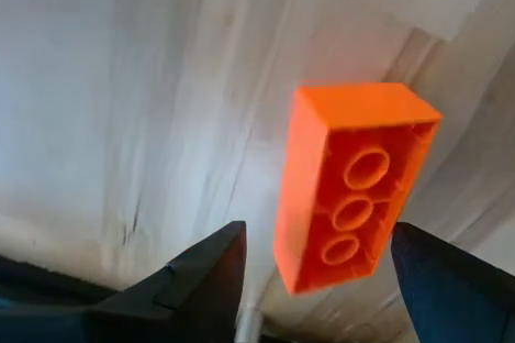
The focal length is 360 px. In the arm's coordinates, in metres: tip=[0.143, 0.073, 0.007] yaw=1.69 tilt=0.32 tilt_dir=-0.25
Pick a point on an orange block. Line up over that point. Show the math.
Orange block: at (351, 186)
Where the gripper would land: (326, 240)
Offset right in the image ≈ 0.005 m
Offset up in the image ≈ 0.028 m
Image right, in the arm's axes = (cos(yaw), sin(yaw)) = (cos(1.69), sin(1.69)) = (-0.119, 0.993)
Image up, in the arm's axes = (-sin(yaw), cos(yaw)) = (-0.993, -0.119)
Move = offset right × image right + offset up × image up = 0.005 × (-0.119, 0.993) + 0.028 × (-0.993, -0.119) = (-0.028, 0.002) m
Target = tip + move = (0.143, 0.073) + (-0.028, 0.002) = (0.115, 0.075) m
Length of the move = √((-0.028)² + 0.002²) = 0.028 m
Already lined up (within 0.02 m)? 0.028 ≥ 0.02, so no
